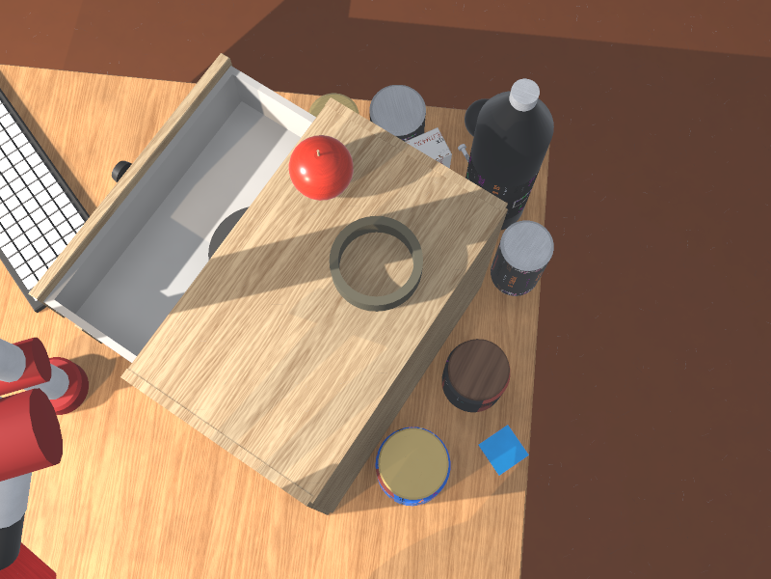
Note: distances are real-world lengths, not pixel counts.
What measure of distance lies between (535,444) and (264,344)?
4.147ft

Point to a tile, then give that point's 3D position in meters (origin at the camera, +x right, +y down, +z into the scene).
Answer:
[503, 450], at (0.152, 0.206, 1.127)

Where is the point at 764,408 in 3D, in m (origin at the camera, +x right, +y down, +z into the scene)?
(0.879, 0.276, 2.032)

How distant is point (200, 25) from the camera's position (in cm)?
232.4

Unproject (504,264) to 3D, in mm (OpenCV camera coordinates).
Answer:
(149, -31, 1095)

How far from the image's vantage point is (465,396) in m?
1.057

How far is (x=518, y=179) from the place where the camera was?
41.17 inches

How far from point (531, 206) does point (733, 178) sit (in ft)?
3.895

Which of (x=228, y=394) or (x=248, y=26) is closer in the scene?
(x=228, y=394)

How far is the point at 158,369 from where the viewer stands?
0.871 meters

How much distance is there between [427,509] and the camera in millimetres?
1111

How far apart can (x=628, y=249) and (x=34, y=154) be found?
1.422 meters

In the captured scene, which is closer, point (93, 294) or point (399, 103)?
point (93, 294)

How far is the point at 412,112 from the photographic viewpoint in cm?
114.4

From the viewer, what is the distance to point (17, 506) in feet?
2.015

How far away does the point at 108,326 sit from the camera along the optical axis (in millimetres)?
975

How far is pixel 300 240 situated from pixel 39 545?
54.5 centimetres

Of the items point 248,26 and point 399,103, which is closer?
point 399,103
